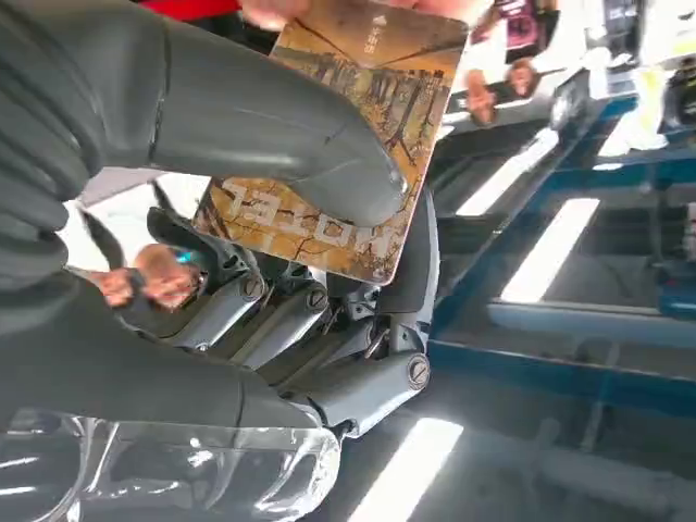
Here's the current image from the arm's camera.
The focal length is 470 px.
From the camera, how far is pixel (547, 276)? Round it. The camera sees pixel (547, 276) at a depth of 305 centimetres.
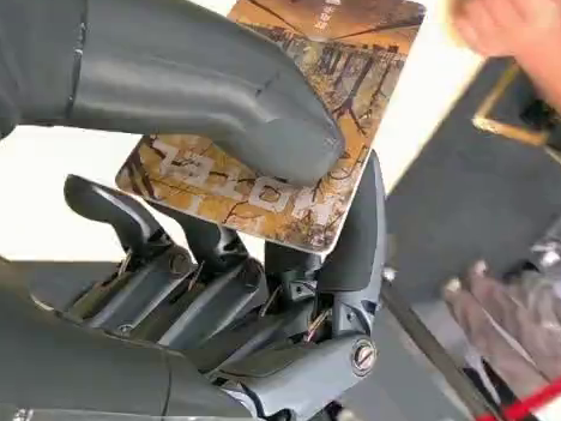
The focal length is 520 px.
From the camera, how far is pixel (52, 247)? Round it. The camera sees pixel (52, 247) at a depth of 41 centimetres.
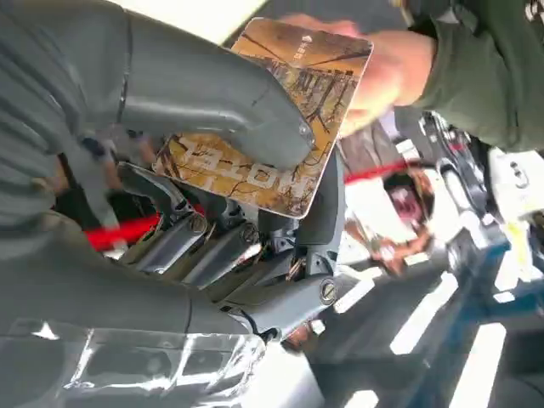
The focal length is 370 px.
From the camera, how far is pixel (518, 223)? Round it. The camera sees pixel (518, 223) at a depth of 176 centimetres.
